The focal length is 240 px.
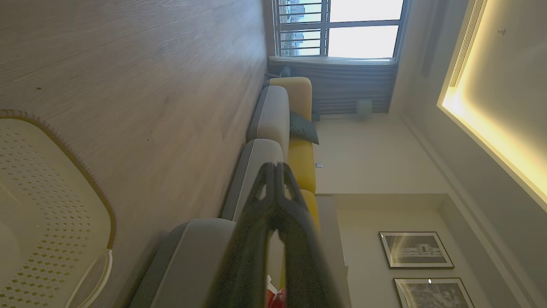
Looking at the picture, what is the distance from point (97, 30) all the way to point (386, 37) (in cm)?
480.0

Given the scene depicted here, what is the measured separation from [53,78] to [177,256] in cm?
55.3

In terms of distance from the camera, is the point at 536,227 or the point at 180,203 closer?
the point at 180,203

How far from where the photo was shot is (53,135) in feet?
1.15

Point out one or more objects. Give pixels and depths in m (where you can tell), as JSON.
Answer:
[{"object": "tall window", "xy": [341, 16]}, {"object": "sofa", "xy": [283, 119], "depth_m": 2.377}, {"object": "dark cushion", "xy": [304, 129], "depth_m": 3.062}]

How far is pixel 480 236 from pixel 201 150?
2.98 meters

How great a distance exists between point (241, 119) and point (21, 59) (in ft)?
5.36

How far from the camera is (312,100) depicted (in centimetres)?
416.6

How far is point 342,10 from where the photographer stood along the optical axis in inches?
151.72

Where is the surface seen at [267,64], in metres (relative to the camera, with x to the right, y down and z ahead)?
(-0.097, -1.453, 3.712)

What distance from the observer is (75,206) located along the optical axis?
0.42 m

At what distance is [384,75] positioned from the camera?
3.92 metres

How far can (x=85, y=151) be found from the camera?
55.7 cm

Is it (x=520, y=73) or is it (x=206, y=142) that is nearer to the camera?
(x=206, y=142)

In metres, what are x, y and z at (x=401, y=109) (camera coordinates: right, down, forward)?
(2.439, -0.855, 4.344)

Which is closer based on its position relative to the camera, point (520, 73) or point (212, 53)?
point (212, 53)

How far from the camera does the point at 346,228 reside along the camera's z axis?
296.2 centimetres

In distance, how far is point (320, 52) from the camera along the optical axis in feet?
13.71
